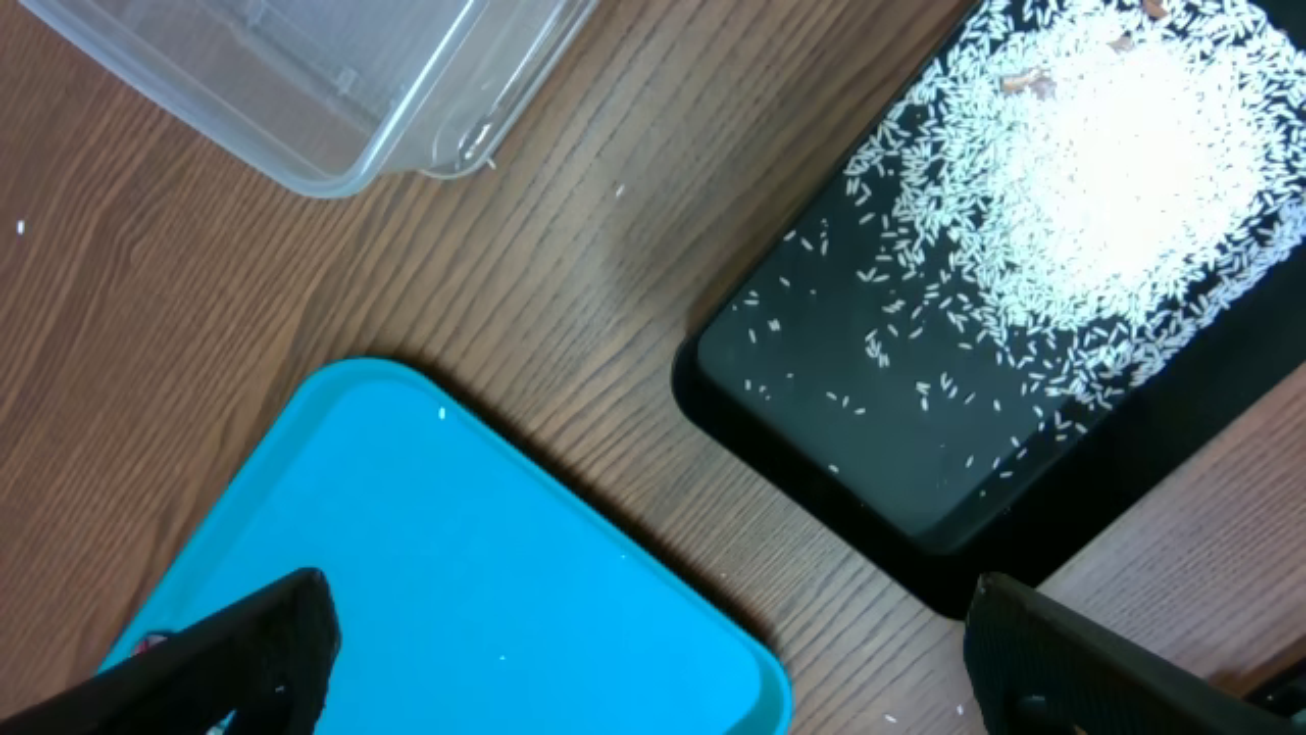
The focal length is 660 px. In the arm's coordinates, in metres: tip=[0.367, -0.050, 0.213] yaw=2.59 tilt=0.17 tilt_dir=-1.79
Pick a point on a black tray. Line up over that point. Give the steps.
Black tray: at (1023, 523)
Where the gripper would land: (676, 312)
Gap right in the image ≈ 0.166 m
Gap up in the image ≈ -0.096 m
Image right, in the arm's axes = (cos(yaw), sin(yaw)) = (cos(2.59), sin(2.59)) = (-0.852, 0.524)
Image up, in the arm's axes = (-sin(yaw), cos(yaw)) = (-0.524, -0.852)
Move = gap right · image right + gap up · image up = 0.166 · (-0.852, 0.524) + (-0.096) · (-0.524, -0.852) = (-0.091, 0.169) m
New position = tip + move = (0.367, -0.050) + (-0.091, 0.169) = (0.276, 0.119) m
Length of the move = √((-0.091)² + 0.169²) = 0.192 m
Lined up already (within 0.02 m)? 0.192 ≥ 0.02, so no
